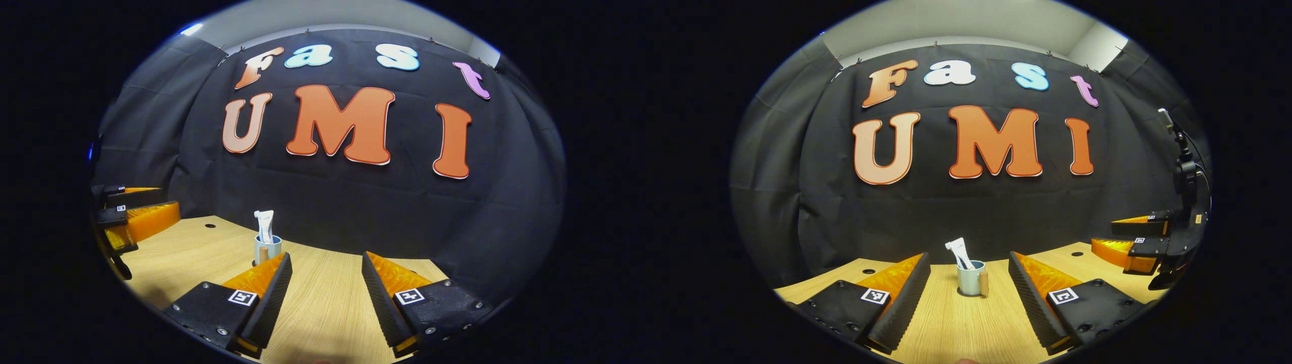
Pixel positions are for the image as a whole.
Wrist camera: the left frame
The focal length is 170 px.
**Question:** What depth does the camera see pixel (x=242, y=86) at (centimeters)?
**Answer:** 57.8 cm

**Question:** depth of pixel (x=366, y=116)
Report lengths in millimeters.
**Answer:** 482 mm

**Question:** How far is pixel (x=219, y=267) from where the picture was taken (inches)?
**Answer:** 13.2 in

